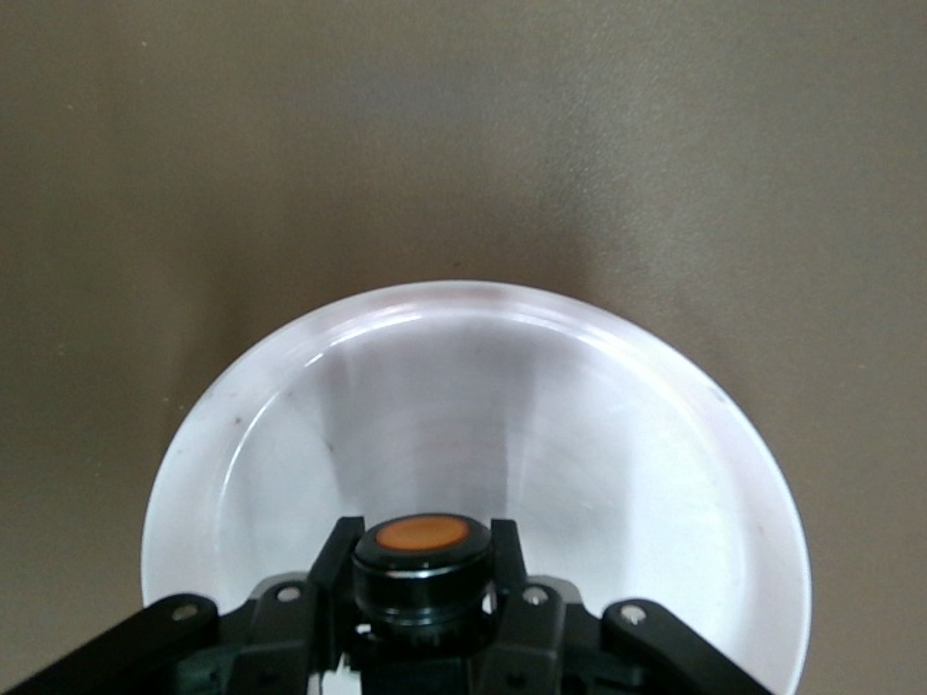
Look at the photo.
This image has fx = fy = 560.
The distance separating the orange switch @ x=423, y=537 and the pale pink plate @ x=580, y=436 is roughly 5.1 centimeters.
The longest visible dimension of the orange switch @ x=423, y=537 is 2.6 centimeters.
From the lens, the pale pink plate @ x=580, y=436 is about 15.7 centimeters away.
